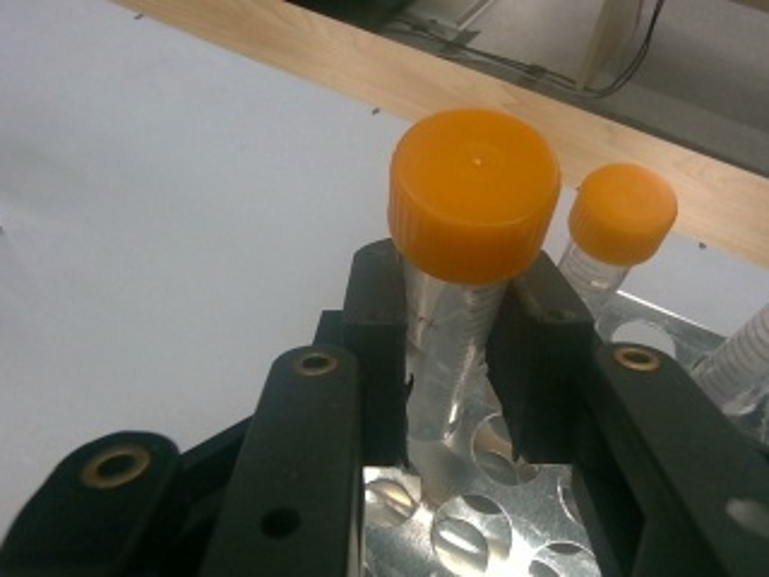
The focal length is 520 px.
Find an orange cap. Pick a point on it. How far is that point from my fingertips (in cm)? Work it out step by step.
Where the fingertips would meet: at (449, 318), depth ~ 11.2 cm
Orange cap: at (474, 162), depth ~ 5.5 cm
Forward = object depth - fingertip depth = 5.5 - 11.2 = -5.7 cm
Right of the fingertips ~ -0.2 cm
Down from the fingertips ~ -2.0 cm
Distance = sqrt(forward**2 + right**2 + down**2) = sqrt((-5.7)**2 + (-0.2)**2 + (-2.0)**2) = 6.0 cm
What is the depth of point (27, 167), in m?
0.283
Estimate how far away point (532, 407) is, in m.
0.082
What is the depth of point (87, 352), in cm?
22.3
